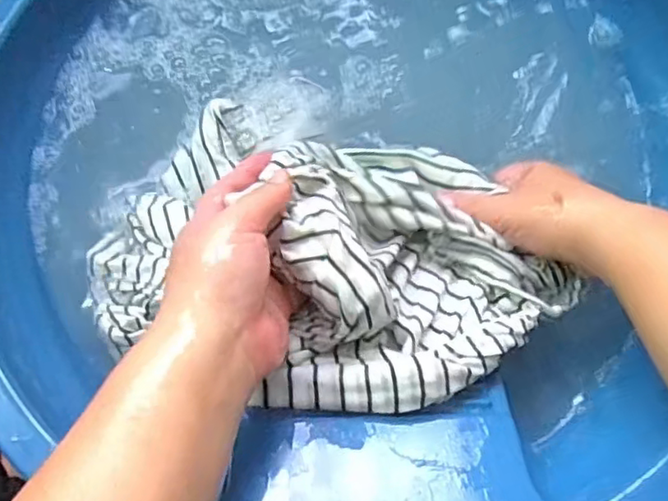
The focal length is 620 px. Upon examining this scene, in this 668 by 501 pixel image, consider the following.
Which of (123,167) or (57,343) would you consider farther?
(123,167)

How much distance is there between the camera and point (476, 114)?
44.7cm

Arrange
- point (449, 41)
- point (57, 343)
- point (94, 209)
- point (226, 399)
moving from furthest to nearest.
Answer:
1. point (449, 41)
2. point (94, 209)
3. point (57, 343)
4. point (226, 399)

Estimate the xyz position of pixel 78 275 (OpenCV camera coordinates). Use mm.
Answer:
(-162, 16, 390)

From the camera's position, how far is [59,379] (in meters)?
0.342

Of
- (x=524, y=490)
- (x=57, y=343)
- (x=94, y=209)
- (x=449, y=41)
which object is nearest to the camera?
(x=524, y=490)

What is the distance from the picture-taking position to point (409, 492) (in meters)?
0.311

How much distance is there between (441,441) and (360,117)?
0.222 meters

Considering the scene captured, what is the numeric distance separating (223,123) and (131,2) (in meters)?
0.115

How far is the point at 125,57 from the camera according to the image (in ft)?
1.399

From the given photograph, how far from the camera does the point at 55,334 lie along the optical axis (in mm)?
365

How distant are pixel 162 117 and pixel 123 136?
0.029 meters

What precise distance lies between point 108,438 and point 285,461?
0.369 feet

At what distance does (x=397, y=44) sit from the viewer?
17.57 inches

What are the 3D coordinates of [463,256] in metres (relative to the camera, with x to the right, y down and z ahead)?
(0.081, 0.004, 0.391)

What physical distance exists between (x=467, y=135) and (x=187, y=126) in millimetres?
195

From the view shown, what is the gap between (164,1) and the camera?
437 mm

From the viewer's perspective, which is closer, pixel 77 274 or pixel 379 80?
pixel 77 274

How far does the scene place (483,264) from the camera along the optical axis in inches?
15.30

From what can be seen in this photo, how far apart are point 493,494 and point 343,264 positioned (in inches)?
5.32

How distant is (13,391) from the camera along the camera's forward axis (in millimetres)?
311

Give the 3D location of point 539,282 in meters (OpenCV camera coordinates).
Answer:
(0.130, 0.020, 0.399)

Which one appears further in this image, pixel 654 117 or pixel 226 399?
pixel 654 117
